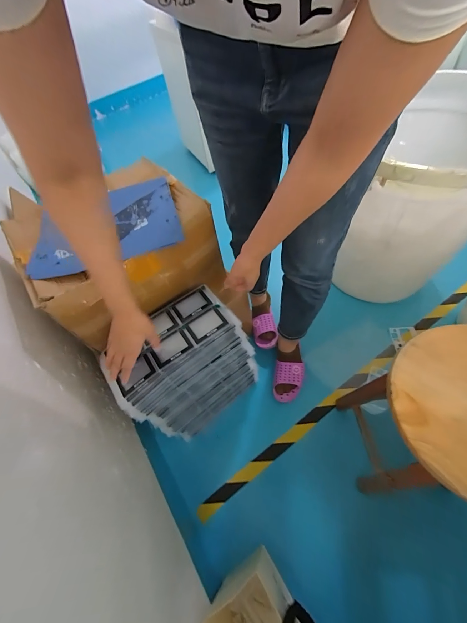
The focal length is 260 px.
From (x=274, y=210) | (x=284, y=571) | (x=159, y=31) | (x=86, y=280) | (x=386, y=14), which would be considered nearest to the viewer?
(x=386, y=14)

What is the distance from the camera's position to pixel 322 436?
869mm

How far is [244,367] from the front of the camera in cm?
75.9

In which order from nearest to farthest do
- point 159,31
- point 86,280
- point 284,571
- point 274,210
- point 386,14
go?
point 386,14 < point 274,210 < point 86,280 < point 284,571 < point 159,31

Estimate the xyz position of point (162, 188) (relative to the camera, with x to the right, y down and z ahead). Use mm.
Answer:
(-172, -297, 641)

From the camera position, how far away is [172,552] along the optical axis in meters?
0.552

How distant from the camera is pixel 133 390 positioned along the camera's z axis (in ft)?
1.824

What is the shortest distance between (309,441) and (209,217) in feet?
2.498

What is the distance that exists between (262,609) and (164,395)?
0.513 meters

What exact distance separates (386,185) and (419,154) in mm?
451

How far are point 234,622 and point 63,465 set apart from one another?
51.2 cm

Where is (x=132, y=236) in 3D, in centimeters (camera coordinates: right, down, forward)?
(-22.0, -16.4, 57.9)

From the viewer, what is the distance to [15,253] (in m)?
0.580

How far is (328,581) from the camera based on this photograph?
0.653 meters

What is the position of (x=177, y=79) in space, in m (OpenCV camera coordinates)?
(-0.306, -1.269, 1.449)

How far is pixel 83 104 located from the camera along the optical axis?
0.929ft

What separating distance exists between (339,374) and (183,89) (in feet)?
5.459

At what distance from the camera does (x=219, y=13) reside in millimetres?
230

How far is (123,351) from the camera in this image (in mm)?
514

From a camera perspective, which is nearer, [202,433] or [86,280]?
[86,280]

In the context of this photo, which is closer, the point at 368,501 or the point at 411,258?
the point at 368,501

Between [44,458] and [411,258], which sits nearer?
[44,458]

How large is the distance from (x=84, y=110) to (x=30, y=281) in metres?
0.375
